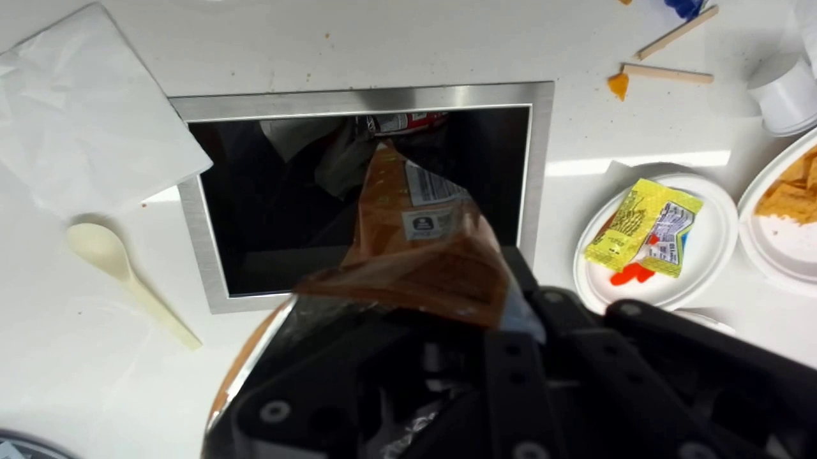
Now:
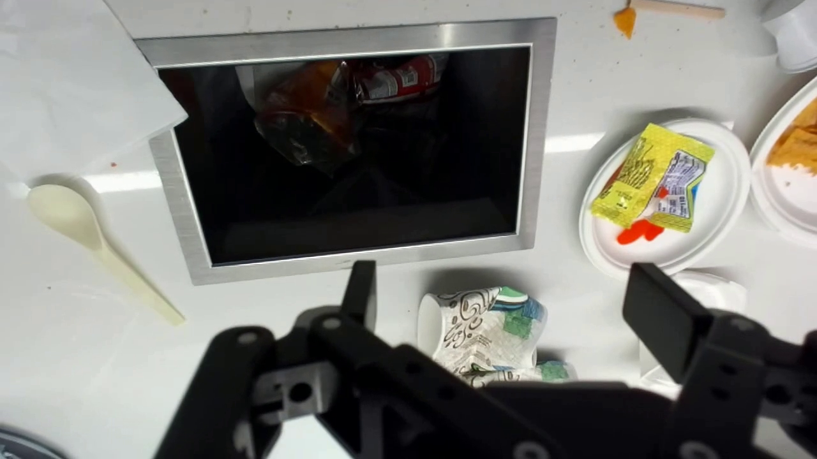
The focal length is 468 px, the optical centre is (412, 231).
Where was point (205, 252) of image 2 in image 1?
[224, 284]
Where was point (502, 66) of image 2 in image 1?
[503, 123]
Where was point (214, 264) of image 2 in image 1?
[232, 294]
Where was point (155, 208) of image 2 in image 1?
[179, 243]
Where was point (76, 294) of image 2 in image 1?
[103, 320]
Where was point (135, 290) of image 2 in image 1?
[157, 317]
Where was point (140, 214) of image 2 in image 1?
[165, 249]
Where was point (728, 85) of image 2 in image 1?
[717, 142]
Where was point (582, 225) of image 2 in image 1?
[576, 268]
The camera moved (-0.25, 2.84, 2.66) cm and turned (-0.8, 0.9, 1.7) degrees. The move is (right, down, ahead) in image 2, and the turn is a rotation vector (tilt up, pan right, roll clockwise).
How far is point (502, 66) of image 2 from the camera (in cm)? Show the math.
Match in image 1: (503, 123)
Lens distortion: small
With the camera's turn undone = (503, 123) rotated by (0.8, -0.9, -1.7) degrees = (492, 114)
Parallax in y = 114 - 66 = 48 px
Pixels from centre = 114 - 231 = -117 px
Depth = (focal length * move down - pixels from centre * move ahead) / parallax = (468 * 2.84 - (-117) * 2.66) / 48 = (1329.12 - (-311.22)) / 48 = 1640.34 / 48 = 34.2 cm
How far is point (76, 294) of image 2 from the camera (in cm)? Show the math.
Match in image 1: (103, 320)
Lens distortion: small
With the camera's turn undone = (103, 320) rotated by (0.8, -0.9, -1.7) degrees = (96, 323)
Parallax in y = 323 - 294 = 29 px
Pixels from centre = 323 - 231 = 92 px
Depth = (focal length * move down - pixels from centre * move ahead) / parallax = (468 * 2.84 - 92 * 2.66) / 29 = (1329.12 - 244.72) / 29 = 1084.4 / 29 = 37.4 cm
